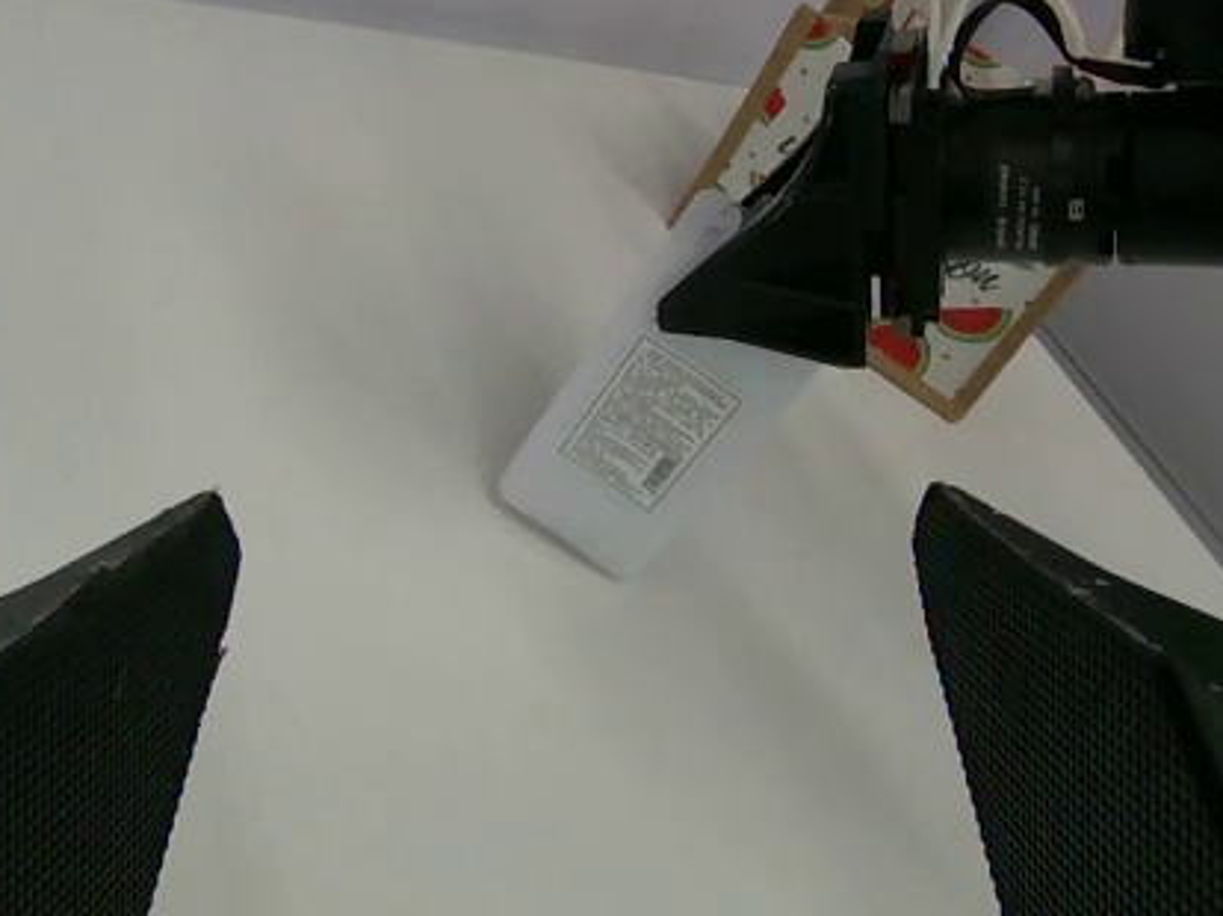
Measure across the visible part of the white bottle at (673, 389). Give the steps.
True span ≈ 7.0 cm
Edges: (602, 340), (750, 442)
Span in pixels = √((750 − 602)² + (442 − 340)²) = 180 px
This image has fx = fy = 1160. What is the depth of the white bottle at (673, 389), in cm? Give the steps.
Distance = focal length × true span ÷ span in pixels = 1160 × 7.0 ÷ 180 = 45.1 cm
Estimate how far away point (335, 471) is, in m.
0.481
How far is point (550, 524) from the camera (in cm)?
50.3
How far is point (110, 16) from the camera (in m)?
0.635
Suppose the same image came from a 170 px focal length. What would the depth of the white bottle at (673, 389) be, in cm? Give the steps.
Distance = focal length × true span ÷ span in pixels = 170 × 7.0 ÷ 180 = 6.6 cm
